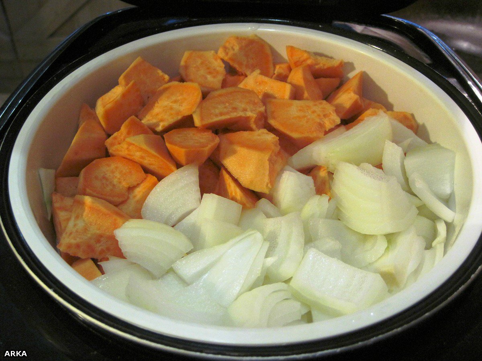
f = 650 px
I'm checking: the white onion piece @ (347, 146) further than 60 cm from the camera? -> no
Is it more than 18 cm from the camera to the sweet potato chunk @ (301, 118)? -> yes
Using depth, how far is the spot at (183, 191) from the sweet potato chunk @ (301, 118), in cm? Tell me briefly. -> The distance is about 7.2 cm.
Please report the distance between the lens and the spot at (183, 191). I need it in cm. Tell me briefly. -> The depth is 30.3 cm.
